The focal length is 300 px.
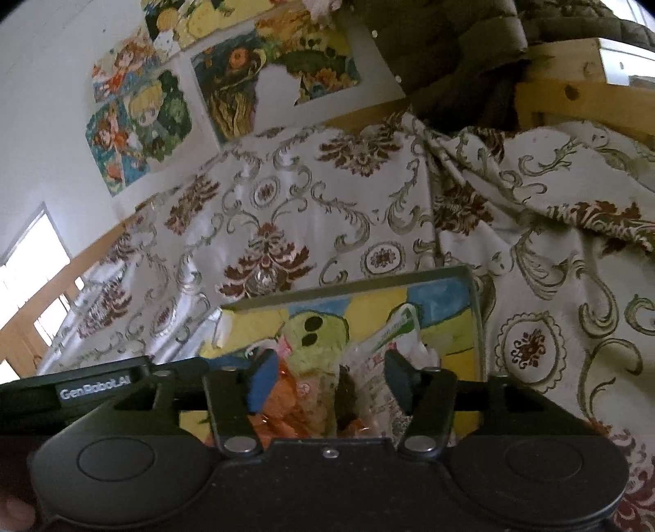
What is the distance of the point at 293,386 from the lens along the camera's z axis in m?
0.231

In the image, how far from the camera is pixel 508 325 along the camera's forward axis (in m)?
0.231

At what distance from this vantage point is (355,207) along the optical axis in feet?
1.680

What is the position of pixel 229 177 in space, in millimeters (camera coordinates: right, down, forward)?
(-229, -235, 633)

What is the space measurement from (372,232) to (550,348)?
33.3cm

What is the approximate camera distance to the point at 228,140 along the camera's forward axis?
96.5 centimetres

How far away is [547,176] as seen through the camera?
0.296 metres

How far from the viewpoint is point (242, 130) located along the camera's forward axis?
3.117ft

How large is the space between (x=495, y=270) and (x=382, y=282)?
0.127 meters

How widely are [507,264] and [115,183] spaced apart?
4.515 ft

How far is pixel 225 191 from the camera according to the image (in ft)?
2.009

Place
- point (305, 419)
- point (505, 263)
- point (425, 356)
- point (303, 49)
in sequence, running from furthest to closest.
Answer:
point (303, 49), point (505, 263), point (305, 419), point (425, 356)

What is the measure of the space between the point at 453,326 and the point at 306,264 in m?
0.280

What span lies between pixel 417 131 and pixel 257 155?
370 mm

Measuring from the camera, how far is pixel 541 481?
0.037 m

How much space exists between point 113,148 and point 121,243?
54.4cm

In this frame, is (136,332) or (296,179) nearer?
(136,332)

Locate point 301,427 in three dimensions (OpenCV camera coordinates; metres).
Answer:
(-0.023, 0.111, 0.216)

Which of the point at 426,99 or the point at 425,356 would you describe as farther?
the point at 426,99

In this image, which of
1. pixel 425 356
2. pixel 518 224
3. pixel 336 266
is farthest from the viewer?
pixel 336 266

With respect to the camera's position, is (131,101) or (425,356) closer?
(425,356)

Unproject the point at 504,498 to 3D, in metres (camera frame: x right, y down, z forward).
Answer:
(0.030, 0.037, 0.036)

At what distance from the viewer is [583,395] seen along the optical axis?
151mm
